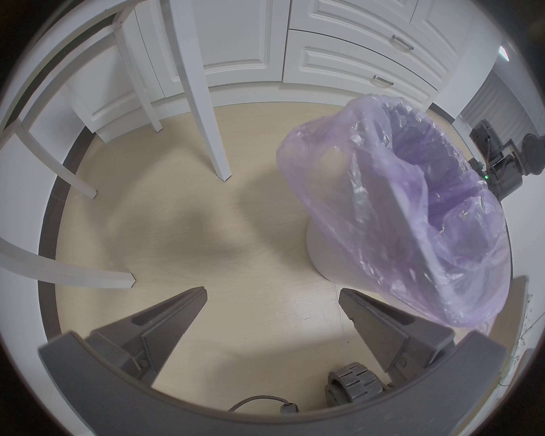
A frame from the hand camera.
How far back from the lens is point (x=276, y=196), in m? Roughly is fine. Around 0.33 meters.
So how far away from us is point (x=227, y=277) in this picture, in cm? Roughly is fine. Around 26 centimeters.
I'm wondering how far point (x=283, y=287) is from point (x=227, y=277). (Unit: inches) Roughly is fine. Around 4 inches.
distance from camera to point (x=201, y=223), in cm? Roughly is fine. Around 29 centimeters.
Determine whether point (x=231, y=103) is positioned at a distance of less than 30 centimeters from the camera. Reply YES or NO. NO.
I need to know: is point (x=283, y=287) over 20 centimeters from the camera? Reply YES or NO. YES.
